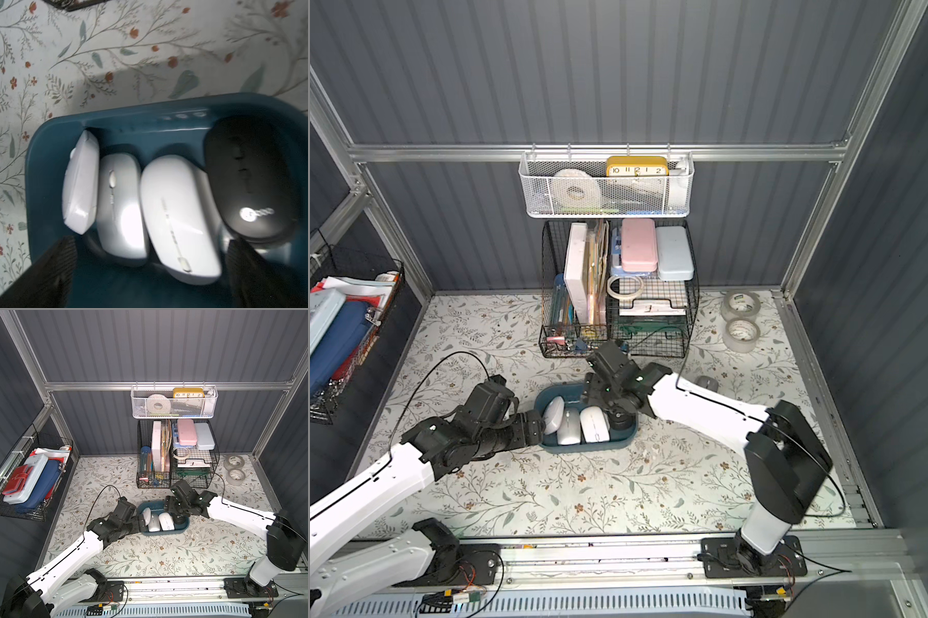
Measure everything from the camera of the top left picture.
Give the distance from the end effector fingertips to the white mouse at (177, 218). Give it in mm. Tell me briefly. Answer: Close to 86 millimeters.
What lateral offset separates the black mouse at (249, 182) from the gripper's fingertips in mm? Tell me briefly. Answer: Best guess: 73 millimeters right.
Give the along-axis distance from the fingertip plane to the black mouse at (249, 182). Give it in mm. Tell me briefly. Answer: Looks like 64 millimeters.
